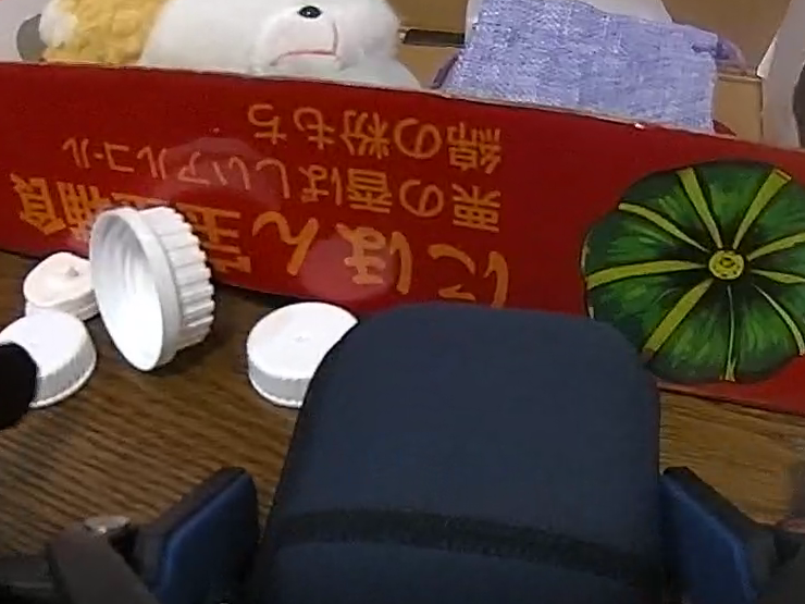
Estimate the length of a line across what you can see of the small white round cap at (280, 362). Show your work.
True span ~ 2.8 cm
Edge pixels: (259, 394), (319, 303)
Apparent span = sqrt((319 - 259)**2 + (394 - 303)**2) = 109 px
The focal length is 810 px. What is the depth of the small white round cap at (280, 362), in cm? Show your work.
Distance = focal length * true span / apparent span = 810 * 2.8 / 109 = 20.8 cm
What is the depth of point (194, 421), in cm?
18.8
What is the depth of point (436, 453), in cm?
12.9
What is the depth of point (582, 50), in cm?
28.0
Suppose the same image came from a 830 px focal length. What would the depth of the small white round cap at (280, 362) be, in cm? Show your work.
Distance = focal length * true span / apparent span = 830 * 2.8 / 109 = 21.3 cm
